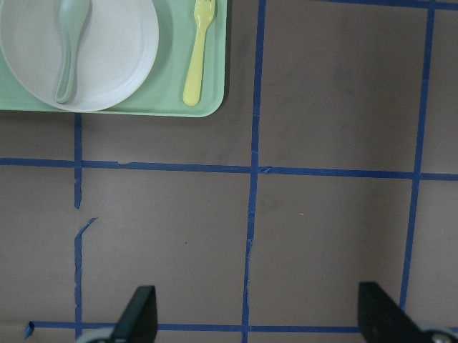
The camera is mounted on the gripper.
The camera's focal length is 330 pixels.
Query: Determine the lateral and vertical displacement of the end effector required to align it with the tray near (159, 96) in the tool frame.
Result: left 11.1 cm and up 13.1 cm
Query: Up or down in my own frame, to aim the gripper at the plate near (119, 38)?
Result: up
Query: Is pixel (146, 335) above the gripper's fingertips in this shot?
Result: no
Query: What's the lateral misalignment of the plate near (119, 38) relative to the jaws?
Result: left 16.2 cm
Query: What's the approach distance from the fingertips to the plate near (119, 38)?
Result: 30.2 cm
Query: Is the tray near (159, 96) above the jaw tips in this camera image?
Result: yes
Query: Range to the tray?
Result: 45.3 cm
